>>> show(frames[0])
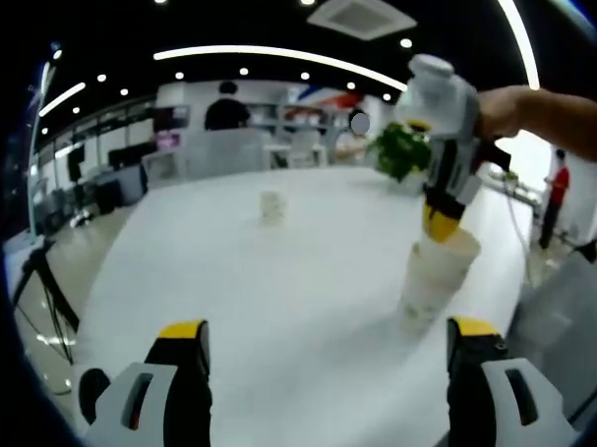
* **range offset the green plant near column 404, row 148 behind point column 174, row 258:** 32 cm
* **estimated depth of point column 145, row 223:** 51 cm
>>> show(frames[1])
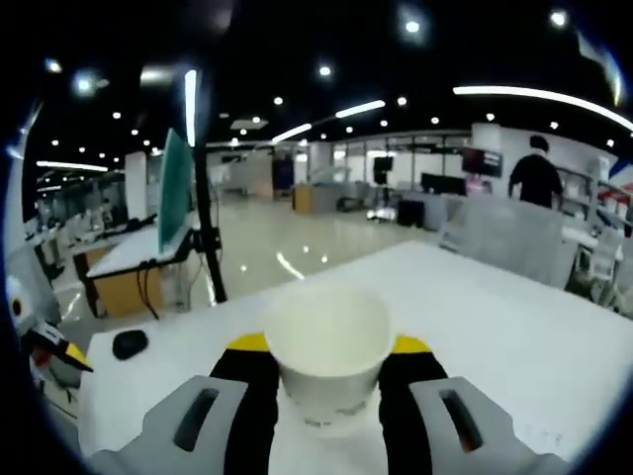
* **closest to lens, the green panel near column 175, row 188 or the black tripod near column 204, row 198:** the green panel
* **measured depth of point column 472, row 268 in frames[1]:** 61 cm
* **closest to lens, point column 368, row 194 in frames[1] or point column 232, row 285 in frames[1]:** point column 232, row 285 in frames[1]
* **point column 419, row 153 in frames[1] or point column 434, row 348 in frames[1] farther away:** point column 419, row 153 in frames[1]
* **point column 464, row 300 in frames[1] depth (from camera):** 44 cm
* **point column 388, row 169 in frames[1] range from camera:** 420 cm
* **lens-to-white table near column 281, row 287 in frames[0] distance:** 30 cm
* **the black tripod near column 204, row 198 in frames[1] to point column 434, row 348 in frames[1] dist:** 63 cm
